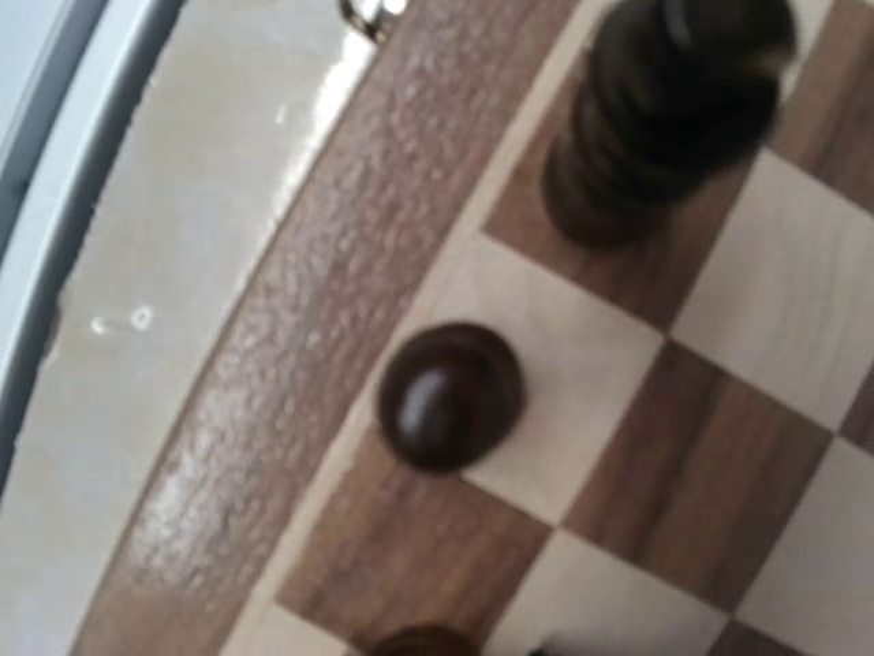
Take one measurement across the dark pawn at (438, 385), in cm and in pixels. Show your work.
Physical span ≈ 1.1 cm
Endpoints: (401, 348), (496, 443)
Span in the image = sqrt((496 - 401)^2 + (443 - 348)^2) = 134 px
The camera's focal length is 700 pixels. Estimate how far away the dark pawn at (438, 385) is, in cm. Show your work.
Depth = focal length * physical span / span in the image = 700 * 1.1 / 134 = 5.7 cm
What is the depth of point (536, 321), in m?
0.094
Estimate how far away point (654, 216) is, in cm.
8.3
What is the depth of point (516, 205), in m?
0.094
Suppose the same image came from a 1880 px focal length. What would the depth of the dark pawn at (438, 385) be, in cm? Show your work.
Depth = focal length * physical span / span in the image = 1880 * 1.1 / 134 = 15.4 cm
